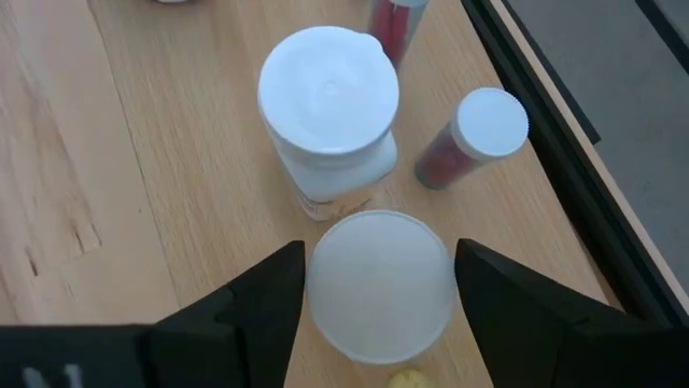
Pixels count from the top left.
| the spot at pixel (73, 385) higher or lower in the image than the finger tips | lower |
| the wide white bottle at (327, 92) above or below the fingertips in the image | above |
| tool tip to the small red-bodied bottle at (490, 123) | 6.3 cm |
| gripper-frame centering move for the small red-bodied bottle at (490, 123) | right 4.1 cm / up 3.6 cm |
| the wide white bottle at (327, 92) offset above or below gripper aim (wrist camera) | up 4.9 cm |
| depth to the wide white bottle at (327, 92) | 9.5 cm |
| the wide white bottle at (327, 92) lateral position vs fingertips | left 1.7 cm |
